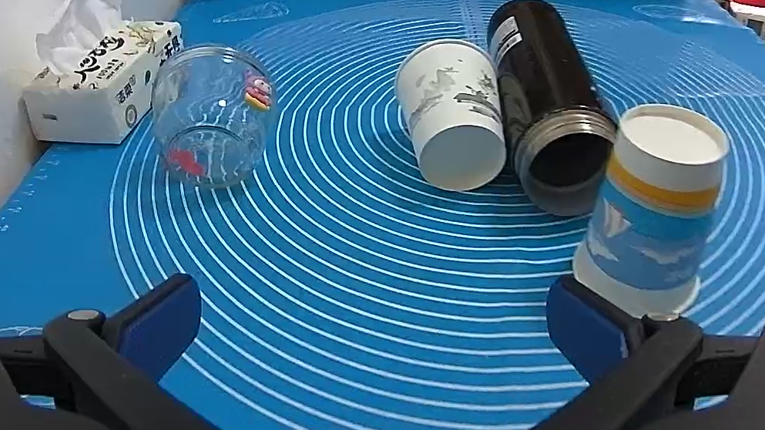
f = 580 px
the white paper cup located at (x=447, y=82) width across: 5.6 centimeters
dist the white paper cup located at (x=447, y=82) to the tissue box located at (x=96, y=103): 24.8 centimeters
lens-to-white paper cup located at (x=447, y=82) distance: 33.2 centimeters
